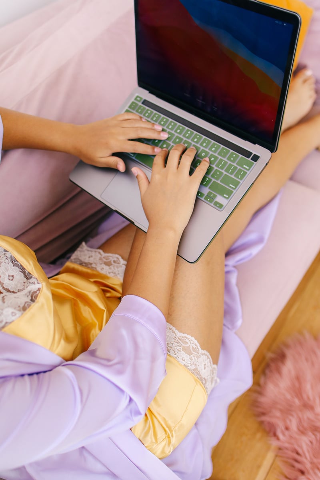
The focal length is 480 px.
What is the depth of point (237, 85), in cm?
84.2
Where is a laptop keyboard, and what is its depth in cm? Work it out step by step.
Pixel: (206, 147)
Edges: (129, 105), (239, 185)
Span in the image = √((239 - 129)² + (185 - 105)²) = 136 px
Physical span ≈ 25.0 cm
Depth = focal length × physical span / span in the image = 480 × 25.0 / 136 = 88.2 cm
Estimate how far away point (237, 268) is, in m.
1.086
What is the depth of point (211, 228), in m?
0.853
